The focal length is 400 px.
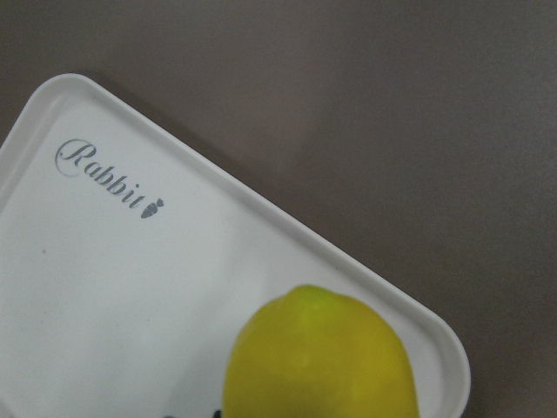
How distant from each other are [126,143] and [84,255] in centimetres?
7.6

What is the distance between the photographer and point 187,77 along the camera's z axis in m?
0.250

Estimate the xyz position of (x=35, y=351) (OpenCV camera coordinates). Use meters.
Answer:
(-0.159, 0.093, 0.260)

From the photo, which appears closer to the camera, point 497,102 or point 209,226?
point 497,102

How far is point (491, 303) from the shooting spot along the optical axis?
0.196 metres

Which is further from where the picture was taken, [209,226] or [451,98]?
[209,226]

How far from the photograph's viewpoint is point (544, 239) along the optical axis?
19.2 centimetres

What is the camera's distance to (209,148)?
0.795ft

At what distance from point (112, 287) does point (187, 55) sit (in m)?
0.152

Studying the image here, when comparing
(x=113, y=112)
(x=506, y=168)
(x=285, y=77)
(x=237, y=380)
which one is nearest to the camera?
(x=237, y=380)

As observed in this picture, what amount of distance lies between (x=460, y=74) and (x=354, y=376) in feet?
0.518

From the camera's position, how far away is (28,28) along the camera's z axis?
0.287 meters

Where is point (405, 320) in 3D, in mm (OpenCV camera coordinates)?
(63, 57, 203)

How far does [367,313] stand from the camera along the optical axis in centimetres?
19.4

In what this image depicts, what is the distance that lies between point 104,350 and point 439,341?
19.4 cm

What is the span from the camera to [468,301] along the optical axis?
0.650ft

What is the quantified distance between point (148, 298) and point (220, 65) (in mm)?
148

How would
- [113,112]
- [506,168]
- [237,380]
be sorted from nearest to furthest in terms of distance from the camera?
[237,380], [506,168], [113,112]

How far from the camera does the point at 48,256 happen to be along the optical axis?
0.264 meters

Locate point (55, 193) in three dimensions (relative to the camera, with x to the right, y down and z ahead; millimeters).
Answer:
(-149, -9, 267)

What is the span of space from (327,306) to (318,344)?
22mm

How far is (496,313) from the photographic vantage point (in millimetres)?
195

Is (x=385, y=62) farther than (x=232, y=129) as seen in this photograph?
No
